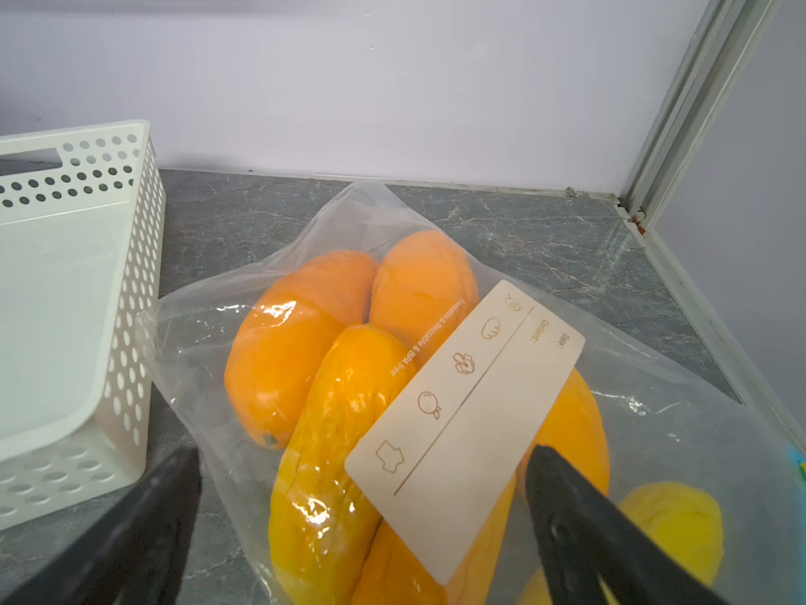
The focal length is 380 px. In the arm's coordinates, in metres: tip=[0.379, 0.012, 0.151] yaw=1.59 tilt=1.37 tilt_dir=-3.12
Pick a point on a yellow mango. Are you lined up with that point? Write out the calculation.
Yellow mango: at (325, 518)
Where the gripper would land if lowered vertically: (364, 592)
Error right in the image ≈ -0.016 m
Error up in the image ≈ 0.019 m
Image right, in the arm's axes = (cos(yaw), sin(yaw)) = (cos(1.59), sin(1.59)) = (-0.019, 1.000)
Image up, in the arm's axes = (-sin(yaw), cos(yaw)) = (-1.000, -0.019)
Move = error right × image right + error up × image up = -0.016 × (-0.019, 1.000) + 0.019 × (-1.000, -0.019) = (-0.019, -0.016) m
Goal = tip + move = (0.379, 0.012) + (-0.019, -0.016) = (0.360, -0.004) m
Length of the move = √((-0.019)² + (-0.016)²) = 0.025 m
Lined up (within 0.02 m)? 0.025 ≥ 0.02, so no
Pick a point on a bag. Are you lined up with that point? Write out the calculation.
Bag: at (264, 362)
Where the gripper would land if lowered vertically: (364, 592)
Error right in the image ≈ -0.053 m
Error up in the image ≈ 0.086 m
Image right, in the arm's axes = (cos(yaw), sin(yaw)) = (cos(1.59), sin(1.59)) = (-0.019, 1.000)
Image up, in the arm's axes = (-sin(yaw), cos(yaw)) = (-1.000, -0.019)
Move = error right × image right + error up × image up = -0.053 × (-0.019, 1.000) + 0.086 × (-1.000, -0.019) = (-0.085, -0.055) m
Goal = tip + move = (0.379, 0.012) + (-0.085, -0.055) = (0.294, -0.043) m
Length of the move = √((-0.085)² + (-0.055)²) = 0.101 m
Lined up (within 0.02 m)? 0.101 ≥ 0.02, so no
